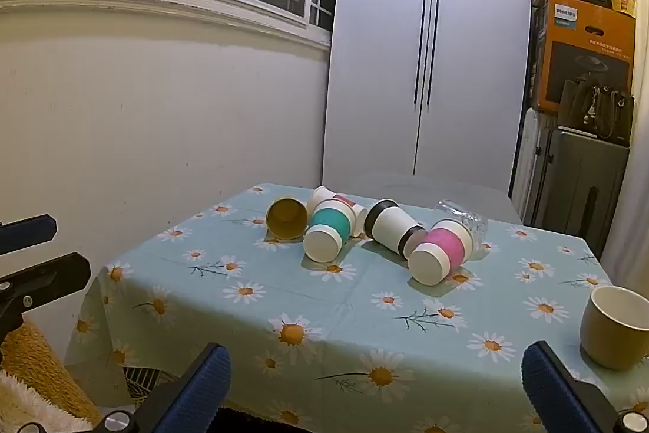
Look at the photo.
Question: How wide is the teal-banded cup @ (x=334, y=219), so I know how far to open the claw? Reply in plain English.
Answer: Edge to edge, the teal-banded cup @ (x=334, y=219) spans 6.2 cm.

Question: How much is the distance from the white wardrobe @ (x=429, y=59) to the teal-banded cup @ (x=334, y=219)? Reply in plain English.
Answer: The direct distance between the white wardrobe @ (x=429, y=59) and the teal-banded cup @ (x=334, y=219) works out to 142.2 cm.

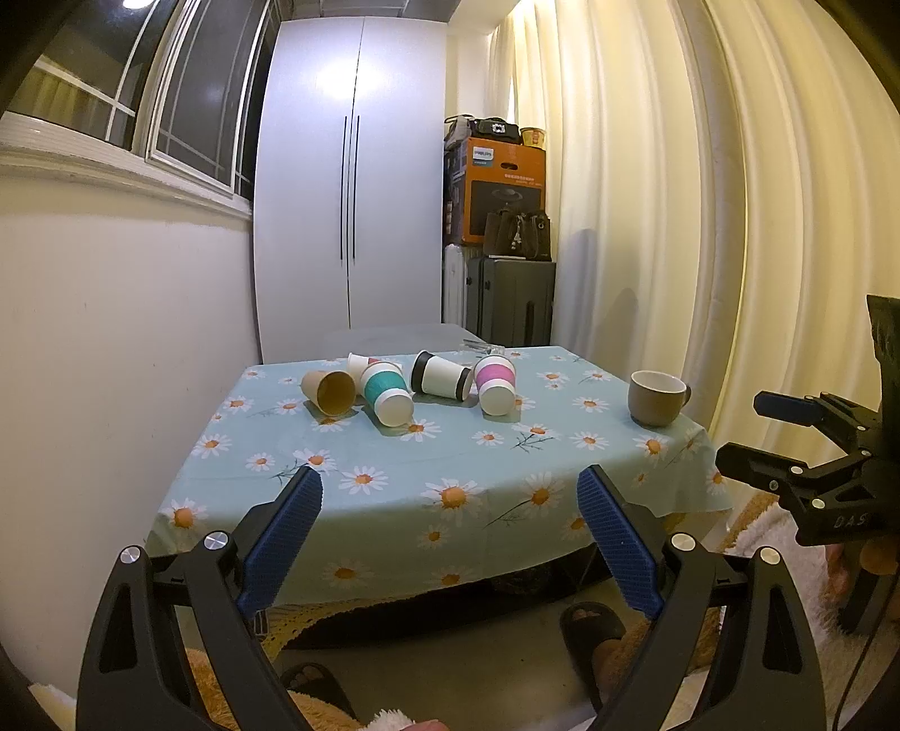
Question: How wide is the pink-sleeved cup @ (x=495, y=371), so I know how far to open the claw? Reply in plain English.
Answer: Edge to edge, the pink-sleeved cup @ (x=495, y=371) spans 5.9 cm.

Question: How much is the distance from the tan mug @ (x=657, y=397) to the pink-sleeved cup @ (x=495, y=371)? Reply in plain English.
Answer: The direct distance between the tan mug @ (x=657, y=397) and the pink-sleeved cup @ (x=495, y=371) works out to 26.0 cm.

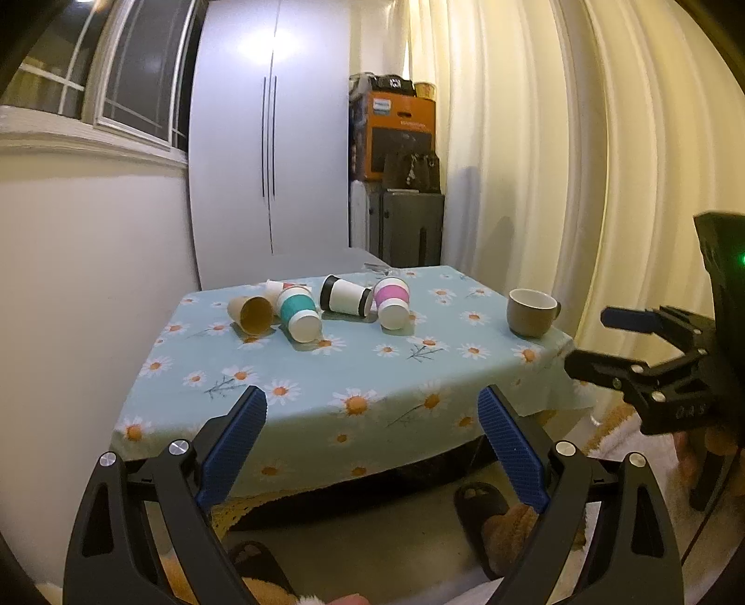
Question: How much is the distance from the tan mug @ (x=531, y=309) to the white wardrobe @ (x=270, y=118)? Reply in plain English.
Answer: The direct distance between the tan mug @ (x=531, y=309) and the white wardrobe @ (x=270, y=118) works out to 170.7 cm.

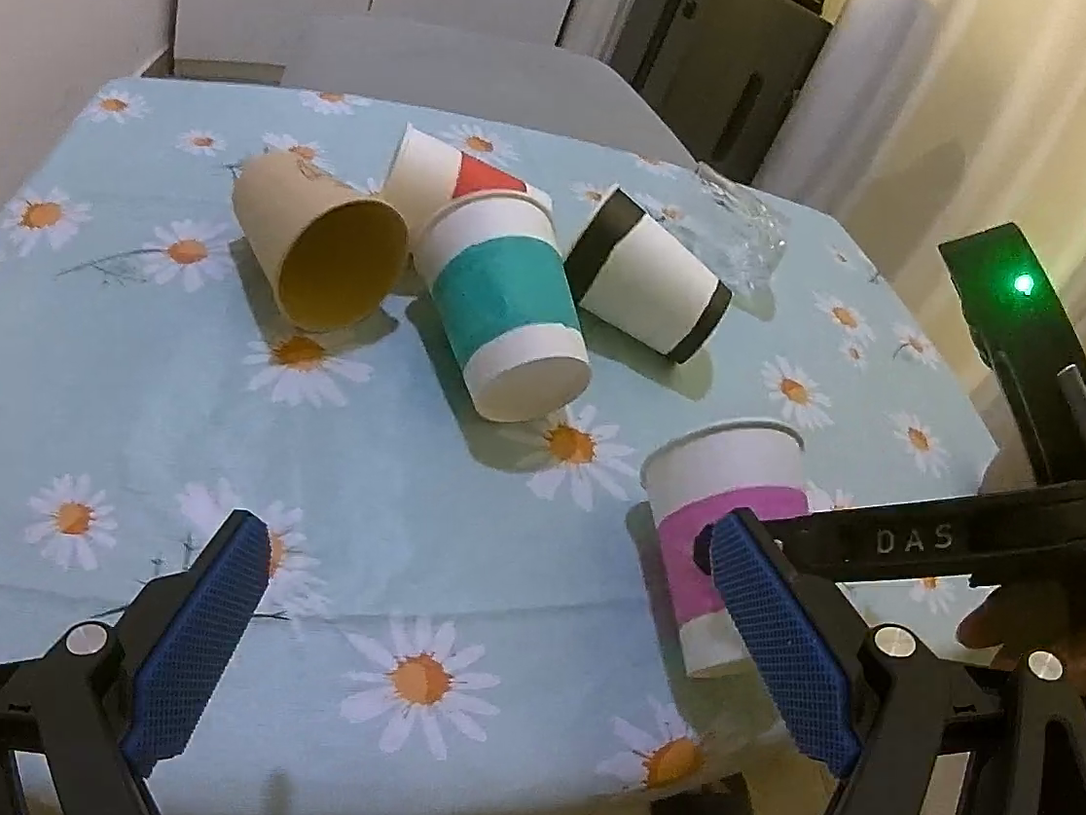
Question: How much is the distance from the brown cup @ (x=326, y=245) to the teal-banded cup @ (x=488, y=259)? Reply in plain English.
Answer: The direct distance between the brown cup @ (x=326, y=245) and the teal-banded cup @ (x=488, y=259) works out to 8.2 cm.

